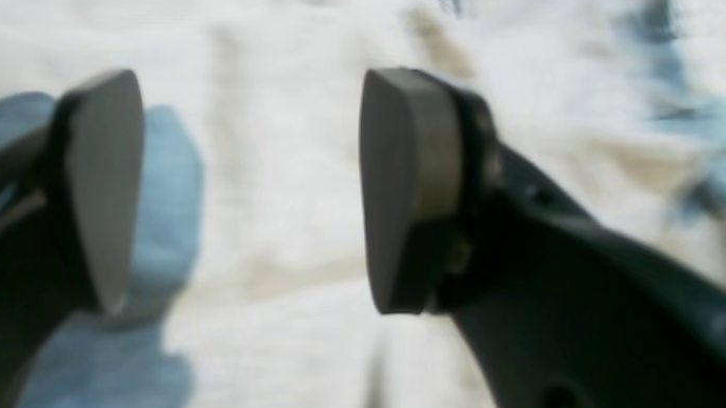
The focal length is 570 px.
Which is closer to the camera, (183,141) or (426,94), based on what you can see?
(426,94)

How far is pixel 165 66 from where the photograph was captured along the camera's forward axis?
184 mm

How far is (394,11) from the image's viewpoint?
10.13 inches

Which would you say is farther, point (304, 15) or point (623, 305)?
point (304, 15)

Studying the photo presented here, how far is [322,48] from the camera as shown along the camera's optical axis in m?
0.225

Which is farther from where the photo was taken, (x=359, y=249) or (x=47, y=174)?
(x=359, y=249)

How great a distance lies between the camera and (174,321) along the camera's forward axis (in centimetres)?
17.1

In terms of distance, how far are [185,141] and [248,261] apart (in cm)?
4.5

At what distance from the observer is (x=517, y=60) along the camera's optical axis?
303 mm

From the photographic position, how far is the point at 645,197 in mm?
344

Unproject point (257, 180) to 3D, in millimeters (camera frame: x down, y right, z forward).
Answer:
(-8, -37, 196)

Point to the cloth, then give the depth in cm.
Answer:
(266, 60), 20.8 cm

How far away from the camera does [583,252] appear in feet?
0.240

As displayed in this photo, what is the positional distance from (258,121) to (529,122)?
154 mm

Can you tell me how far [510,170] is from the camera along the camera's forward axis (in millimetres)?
91

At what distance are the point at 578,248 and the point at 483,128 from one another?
2.2cm

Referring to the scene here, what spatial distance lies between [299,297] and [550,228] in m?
0.131

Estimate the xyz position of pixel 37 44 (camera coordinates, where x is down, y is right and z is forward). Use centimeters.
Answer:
(-4.9, -10.0, 15.9)
